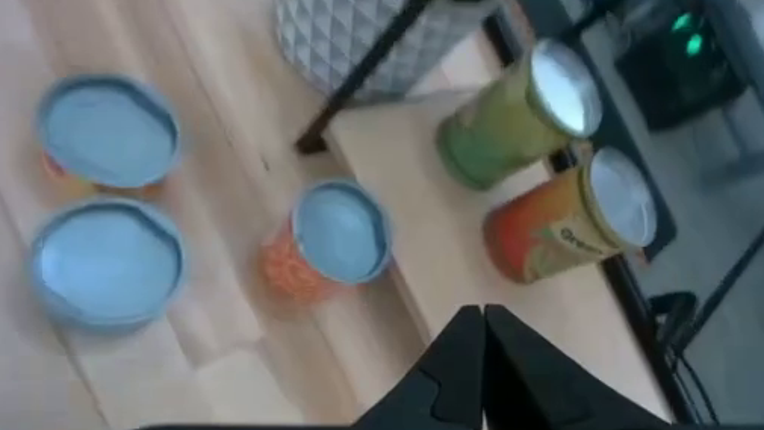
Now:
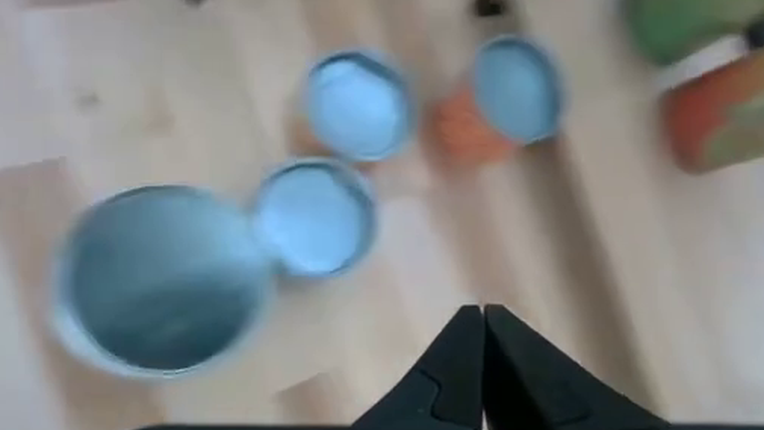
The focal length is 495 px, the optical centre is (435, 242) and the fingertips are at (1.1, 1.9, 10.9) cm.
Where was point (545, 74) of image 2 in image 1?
[369, 211]
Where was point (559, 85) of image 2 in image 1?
[383, 220]
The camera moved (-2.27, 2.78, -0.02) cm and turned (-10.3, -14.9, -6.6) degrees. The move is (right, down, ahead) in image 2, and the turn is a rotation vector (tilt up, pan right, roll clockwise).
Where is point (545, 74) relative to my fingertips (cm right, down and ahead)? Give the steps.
Match in image 1: (369, 211)
Lens distortion: small
With the camera's turn undone = (369, 211) rotated by (10.3, 14.9, 6.6) degrees = (508, 119)
Disparity in y = 119 − 74 = 45 px
Pixels from centre = 119 − 242 = -123 px
Depth = (focal length × move down − pixels from centre × move ahead) ÷ disparity = (495 × 2.78 − (-123) × (-0.02)) ÷ 45 = (1376.1 − 2.46) ÷ 45 = 1373.64 ÷ 45 = 30.5 cm
Right of the camera = (x − centre x) × depth ÷ focal length = (545 − 435) × 30.5 ÷ 495 = 6.8 cm
Down from the camera = (y − centre y) × depth ÷ focal length = (74 − 242) × 30.5 ÷ 495 = -10.4 cm
From the fingertips = (right, down, depth) − fingertips = (6.8, -10.4, 30.5) − (1.1, 1.9, 10.9) = (5.7, -12.3, 19.6) cm
Between the fingers? no
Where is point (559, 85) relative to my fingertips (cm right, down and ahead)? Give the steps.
Match in image 1: (383, 220)
Lens distortion: small
With the camera's turn undone = (383, 220) rotated by (10.3, 14.9, 6.6) degrees = (521, 130)
Disparity in y = 130 − 85 = 45 px
Pixels from centre = 130 − 242 = -112 px
Depth = (focal length × move down − pixels from centre × move ahead) ÷ disparity = (495 × 2.78 − (-112) × (-0.02)) ÷ 45 = (1376.1 − 2.24) ÷ 45 = 1373.86 ÷ 45 = 30.5 cm
Right of the camera = (x − centre x) × depth ÷ focal length = (559 − 435) × 30.5 ÷ 495 = 7.6 cm
Down from the camera = (y − centre y) × depth ÷ focal length = (85 − 242) × 30.5 ÷ 495 = -9.7 cm
From the fingertips = (right, down, depth) − fingertips = (7.6, -9.7, 30.5) − (1.1, 1.9, 10.9) = (6.5, -11.6, 19.6) cm
Between the fingers? no
